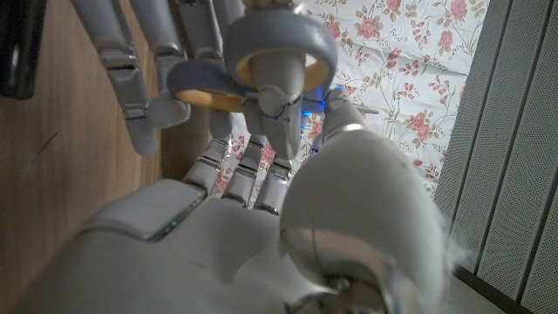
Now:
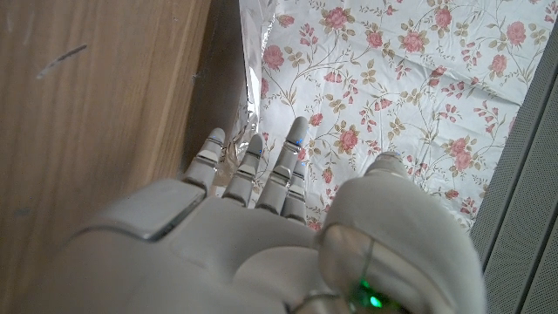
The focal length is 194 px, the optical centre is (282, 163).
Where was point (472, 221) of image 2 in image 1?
[435, 184]
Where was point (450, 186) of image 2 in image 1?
[414, 156]
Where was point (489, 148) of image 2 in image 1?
[444, 118]
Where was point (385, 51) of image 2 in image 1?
[344, 40]
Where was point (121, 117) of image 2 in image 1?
[100, 175]
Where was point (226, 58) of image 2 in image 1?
hidden
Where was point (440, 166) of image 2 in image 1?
[404, 140]
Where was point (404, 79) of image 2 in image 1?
[364, 65]
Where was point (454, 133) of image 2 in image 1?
[413, 108]
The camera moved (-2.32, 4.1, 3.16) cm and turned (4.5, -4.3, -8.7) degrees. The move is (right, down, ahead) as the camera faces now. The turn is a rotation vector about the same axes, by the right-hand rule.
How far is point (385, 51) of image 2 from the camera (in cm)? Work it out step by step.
In image 1: (344, 40)
Lens distortion: small, but non-square pixels can throw off triangulation
Depth by eye: about 58.5 cm
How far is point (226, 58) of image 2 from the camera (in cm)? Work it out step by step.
In image 1: hidden, so can't triangulate
Depth by eye: about 38.5 cm
